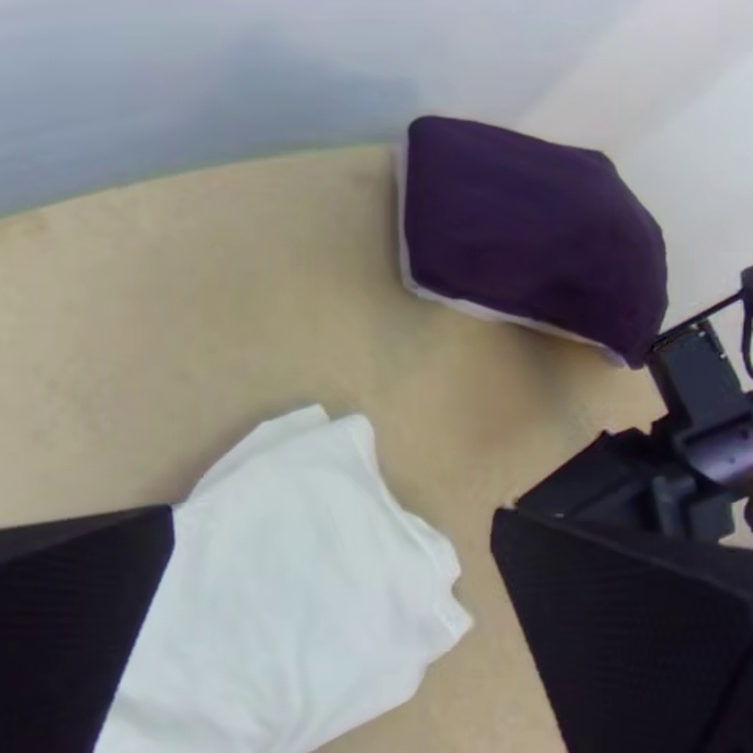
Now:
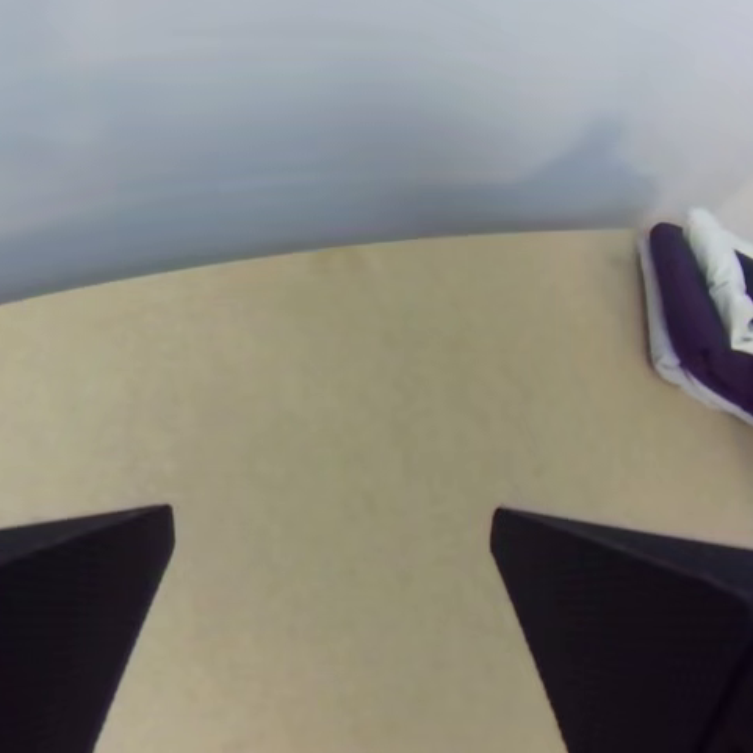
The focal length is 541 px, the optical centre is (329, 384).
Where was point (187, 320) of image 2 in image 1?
out of view
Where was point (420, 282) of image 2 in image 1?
[111, 234]
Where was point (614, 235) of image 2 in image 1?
[358, 151]
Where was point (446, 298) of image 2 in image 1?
[141, 246]
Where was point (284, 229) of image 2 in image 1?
[6, 205]
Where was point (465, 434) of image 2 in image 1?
[166, 392]
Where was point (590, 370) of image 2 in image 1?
[325, 299]
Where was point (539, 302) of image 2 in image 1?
[256, 234]
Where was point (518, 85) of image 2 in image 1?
[231, 9]
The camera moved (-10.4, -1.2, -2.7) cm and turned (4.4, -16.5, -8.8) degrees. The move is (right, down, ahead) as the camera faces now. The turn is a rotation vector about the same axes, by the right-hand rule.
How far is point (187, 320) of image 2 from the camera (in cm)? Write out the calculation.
In image 1: out of view, so can't triangulate
Depth ≈ 35.4 cm
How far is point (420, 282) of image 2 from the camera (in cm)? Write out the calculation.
In image 1: (111, 234)
Lens distortion: too large to triangulate
Depth ≈ 41.6 cm
